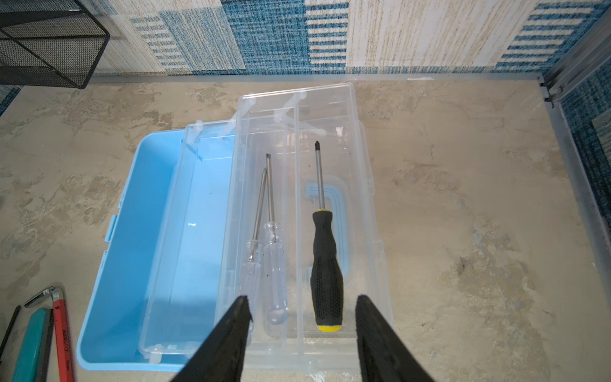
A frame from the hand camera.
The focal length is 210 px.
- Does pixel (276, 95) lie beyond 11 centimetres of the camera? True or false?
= True
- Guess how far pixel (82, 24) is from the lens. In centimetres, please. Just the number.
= 41.0
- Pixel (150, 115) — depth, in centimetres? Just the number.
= 43.7
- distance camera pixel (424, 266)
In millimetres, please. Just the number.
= 269
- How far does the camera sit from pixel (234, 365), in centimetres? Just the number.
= 7.7
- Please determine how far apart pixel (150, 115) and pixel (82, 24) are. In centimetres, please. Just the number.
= 19.0
